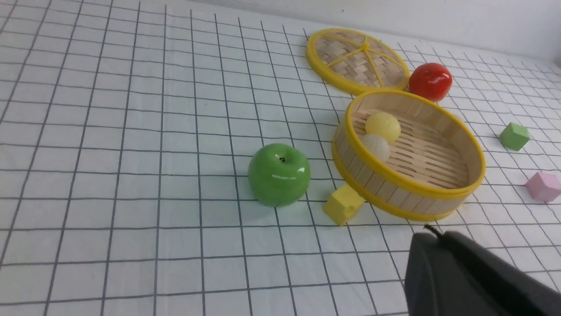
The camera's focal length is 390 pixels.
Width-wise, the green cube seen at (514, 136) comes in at 5 centimeters.
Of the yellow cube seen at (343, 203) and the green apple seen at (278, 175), the yellow cube is less tall.
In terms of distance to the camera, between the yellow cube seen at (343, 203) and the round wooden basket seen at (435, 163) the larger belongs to the round wooden basket.
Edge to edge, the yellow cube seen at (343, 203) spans 4 centimeters.
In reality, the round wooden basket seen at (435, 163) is 20 centimeters wide.
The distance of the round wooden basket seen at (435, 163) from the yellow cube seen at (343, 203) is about 20 centimeters.
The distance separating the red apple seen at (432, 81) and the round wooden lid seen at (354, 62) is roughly 15 centimeters.
